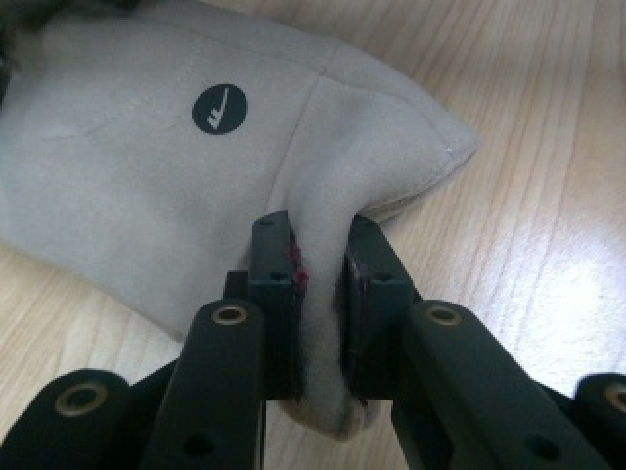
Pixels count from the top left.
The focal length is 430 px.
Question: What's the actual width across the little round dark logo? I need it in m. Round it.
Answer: 0.02 m

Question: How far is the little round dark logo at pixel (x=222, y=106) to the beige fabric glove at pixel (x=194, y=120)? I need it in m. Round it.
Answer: 0.01 m

